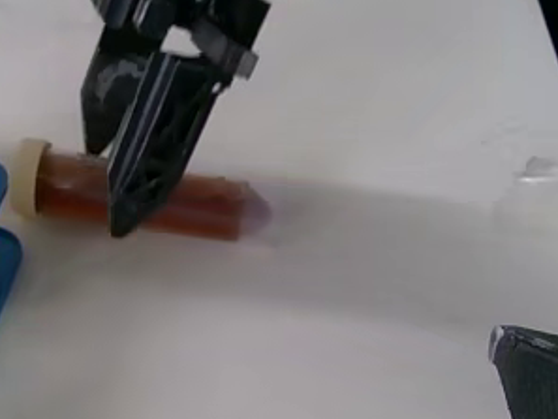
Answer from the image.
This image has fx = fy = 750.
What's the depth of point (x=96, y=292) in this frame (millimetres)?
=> 302 mm
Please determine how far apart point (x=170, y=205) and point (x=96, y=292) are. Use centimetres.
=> 5.0 cm
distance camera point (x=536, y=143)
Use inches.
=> 17.8 in
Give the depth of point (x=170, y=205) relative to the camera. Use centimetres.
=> 32.4 cm
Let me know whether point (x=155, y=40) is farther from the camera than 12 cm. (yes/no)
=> yes
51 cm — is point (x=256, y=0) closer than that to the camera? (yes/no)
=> yes
